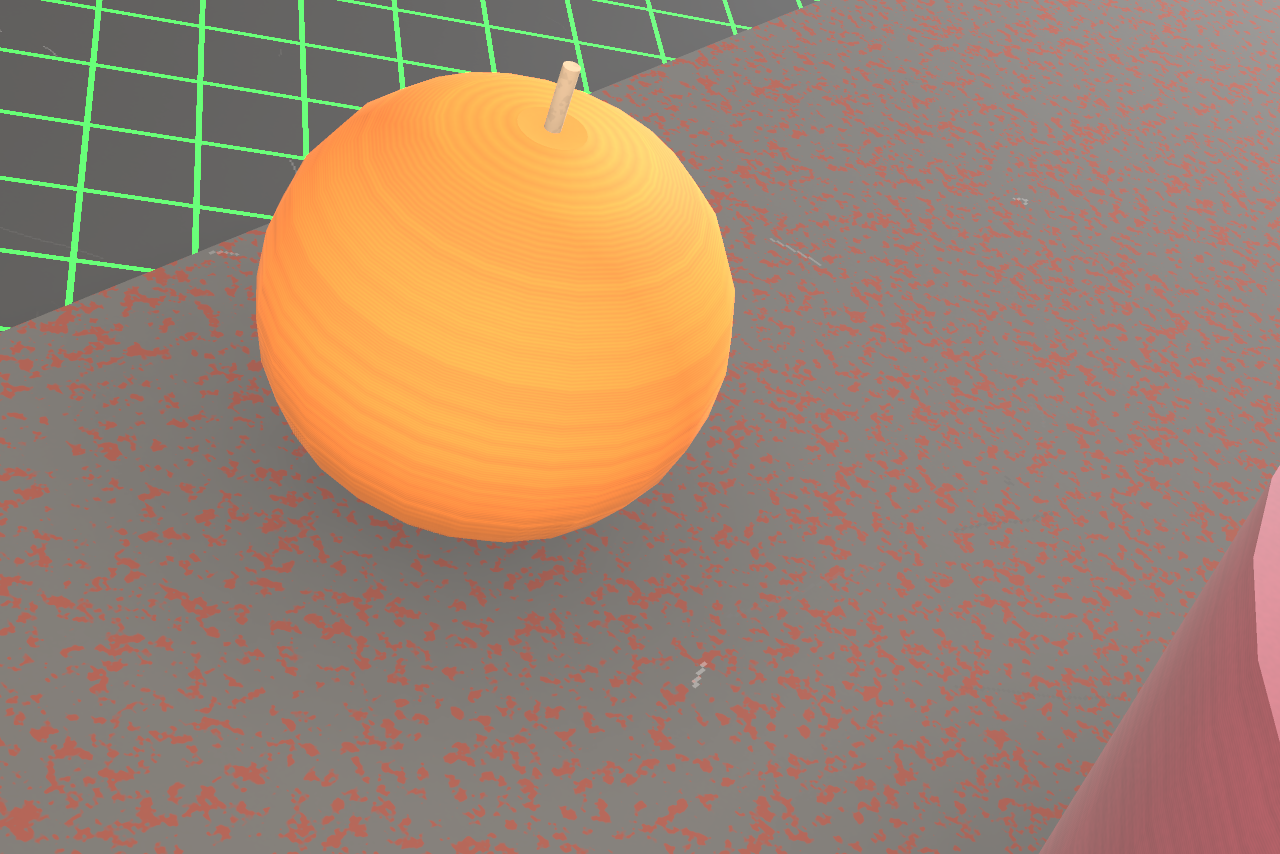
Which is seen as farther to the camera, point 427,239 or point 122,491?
point 122,491

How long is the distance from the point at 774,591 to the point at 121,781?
0.109m

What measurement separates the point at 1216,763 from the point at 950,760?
0.113 metres

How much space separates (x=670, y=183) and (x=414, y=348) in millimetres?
45

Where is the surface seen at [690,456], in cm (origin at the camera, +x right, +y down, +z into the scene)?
(0.8, 0.5, 34.0)

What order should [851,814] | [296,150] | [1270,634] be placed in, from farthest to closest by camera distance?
1. [296,150]
2. [851,814]
3. [1270,634]

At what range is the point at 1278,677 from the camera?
0.189m

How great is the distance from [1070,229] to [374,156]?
0.660ft

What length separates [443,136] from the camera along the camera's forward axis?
10.86 inches

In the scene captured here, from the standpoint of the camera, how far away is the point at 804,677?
12.16 inches

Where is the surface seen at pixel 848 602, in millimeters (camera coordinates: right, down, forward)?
(33, 28, 324)

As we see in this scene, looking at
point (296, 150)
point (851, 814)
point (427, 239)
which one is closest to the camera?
point (427, 239)

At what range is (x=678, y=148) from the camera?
411 mm

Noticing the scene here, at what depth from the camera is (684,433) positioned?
291mm

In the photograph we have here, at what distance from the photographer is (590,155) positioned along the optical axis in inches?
10.99

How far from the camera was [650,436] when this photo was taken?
0.926ft

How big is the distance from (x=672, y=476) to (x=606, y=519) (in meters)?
0.018

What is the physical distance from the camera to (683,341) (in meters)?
0.280

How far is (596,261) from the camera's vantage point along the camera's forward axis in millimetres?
271

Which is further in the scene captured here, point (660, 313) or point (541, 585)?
point (541, 585)

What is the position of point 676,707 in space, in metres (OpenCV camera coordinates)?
(0.005, 0.041, 0.297)

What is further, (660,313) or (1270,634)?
(660,313)
